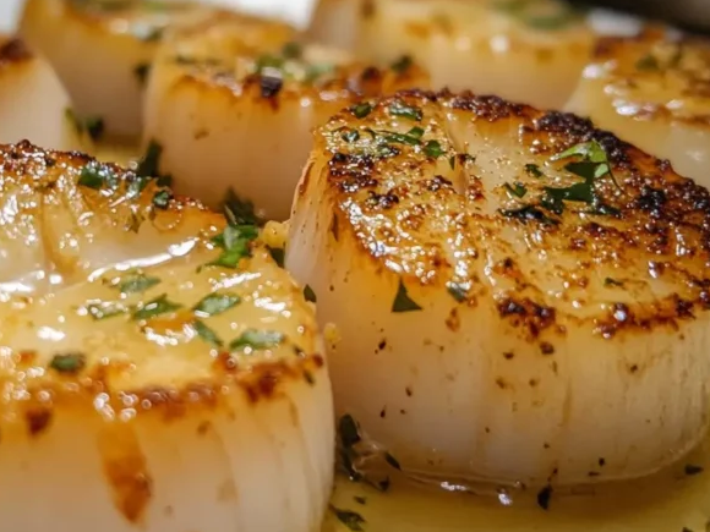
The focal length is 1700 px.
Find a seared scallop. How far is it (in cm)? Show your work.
Position in the image: (508, 291)
Edges: (305, 170), (708, 404)
Apparent size = √((708 - 305)² + (404 - 170)²) = 466 px
Actual size ≈ 4.2 cm
Distance from the camera = focal length × actual size / apparent size = 1700 × 4.2 / 466 = 15.3 cm
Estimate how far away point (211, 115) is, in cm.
19.4
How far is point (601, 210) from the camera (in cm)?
16.0
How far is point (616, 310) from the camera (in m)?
0.148
